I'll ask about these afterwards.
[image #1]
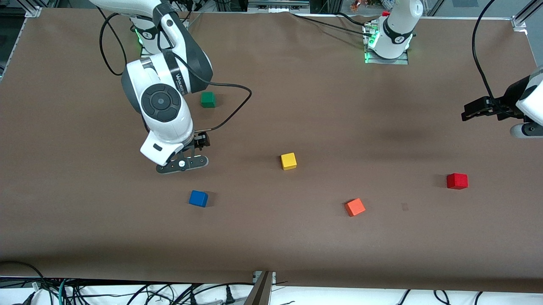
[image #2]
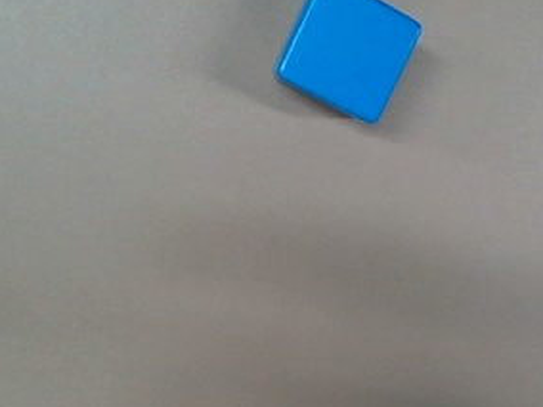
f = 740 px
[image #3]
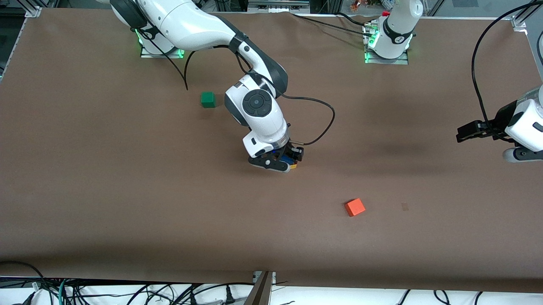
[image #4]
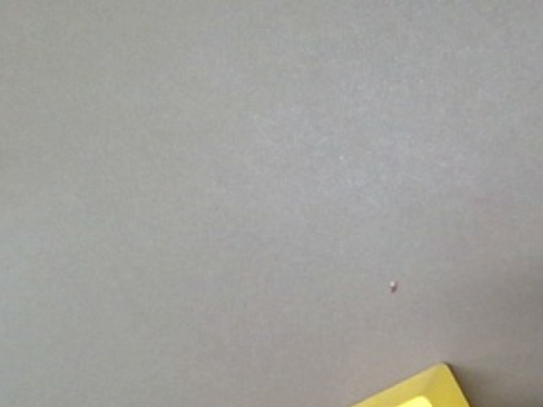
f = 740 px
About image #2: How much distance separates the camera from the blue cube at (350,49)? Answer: ~32.6 centimeters.
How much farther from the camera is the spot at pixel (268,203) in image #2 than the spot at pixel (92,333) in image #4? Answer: 5.6 centimeters.
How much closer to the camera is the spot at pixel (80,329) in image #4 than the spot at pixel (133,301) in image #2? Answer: 6.0 centimeters.
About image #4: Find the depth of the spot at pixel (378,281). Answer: ~28.1 centimeters.
